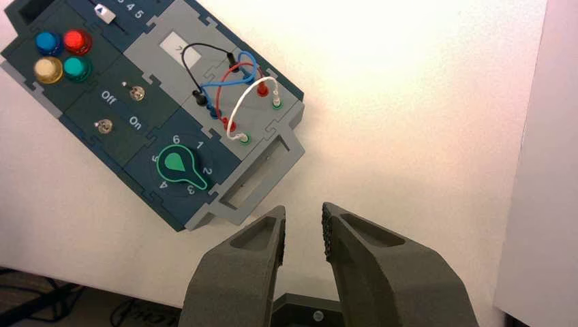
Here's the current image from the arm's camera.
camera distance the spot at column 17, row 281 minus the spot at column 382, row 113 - 19 centimeters
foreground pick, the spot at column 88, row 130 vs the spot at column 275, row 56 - the spot at column 88, row 130
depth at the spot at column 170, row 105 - 34 centimeters
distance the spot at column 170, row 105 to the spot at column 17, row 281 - 61 centimeters
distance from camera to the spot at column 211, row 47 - 35 centimeters
